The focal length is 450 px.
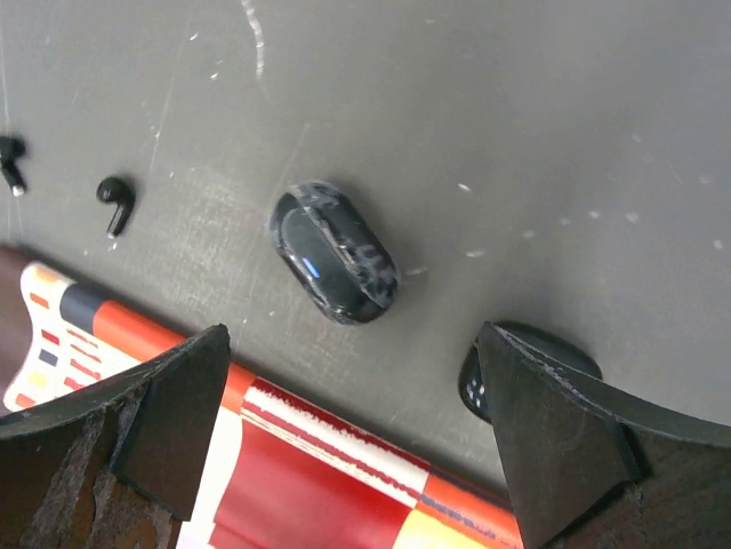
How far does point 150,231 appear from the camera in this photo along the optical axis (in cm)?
23.3

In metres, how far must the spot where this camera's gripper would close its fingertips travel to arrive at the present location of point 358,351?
0.067

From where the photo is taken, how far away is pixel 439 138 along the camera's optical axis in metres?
0.192

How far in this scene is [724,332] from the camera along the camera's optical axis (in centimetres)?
17.5

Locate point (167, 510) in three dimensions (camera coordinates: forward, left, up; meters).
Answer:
(0.101, 0.045, -0.053)

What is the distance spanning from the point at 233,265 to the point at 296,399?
7.3 cm

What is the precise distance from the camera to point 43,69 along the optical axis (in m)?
0.235

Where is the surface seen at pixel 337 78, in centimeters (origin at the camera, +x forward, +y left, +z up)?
(19.9, 1.2, 8.9)

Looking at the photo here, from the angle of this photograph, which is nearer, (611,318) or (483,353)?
(483,353)

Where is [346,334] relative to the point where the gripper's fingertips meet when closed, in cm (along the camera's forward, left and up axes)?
(6.6, 0.5, -0.7)

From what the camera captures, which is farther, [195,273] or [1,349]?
[1,349]

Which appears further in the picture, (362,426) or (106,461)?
(362,426)

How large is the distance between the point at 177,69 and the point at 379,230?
0.419ft

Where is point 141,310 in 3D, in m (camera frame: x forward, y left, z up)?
(0.241, 0.122, -0.017)

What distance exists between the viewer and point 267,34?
204 mm

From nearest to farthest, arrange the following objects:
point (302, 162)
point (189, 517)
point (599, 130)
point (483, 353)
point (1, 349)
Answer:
point (189, 517) → point (483, 353) → point (599, 130) → point (302, 162) → point (1, 349)

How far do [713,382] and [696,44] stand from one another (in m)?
0.131

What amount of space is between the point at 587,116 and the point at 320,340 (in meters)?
0.151

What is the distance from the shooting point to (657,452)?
0.062 metres

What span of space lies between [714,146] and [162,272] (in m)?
0.253

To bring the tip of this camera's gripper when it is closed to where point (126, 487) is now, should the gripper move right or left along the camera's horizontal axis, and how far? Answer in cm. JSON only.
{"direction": "left", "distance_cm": 4.1}

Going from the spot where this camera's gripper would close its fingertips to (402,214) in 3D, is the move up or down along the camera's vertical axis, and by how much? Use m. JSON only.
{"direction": "up", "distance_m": 0.049}

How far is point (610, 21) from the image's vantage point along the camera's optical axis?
0.170 metres

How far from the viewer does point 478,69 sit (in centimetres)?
18.4

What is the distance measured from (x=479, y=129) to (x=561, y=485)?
0.143 metres

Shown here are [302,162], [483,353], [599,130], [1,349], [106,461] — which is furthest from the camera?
[1,349]

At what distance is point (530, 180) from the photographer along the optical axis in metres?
0.185
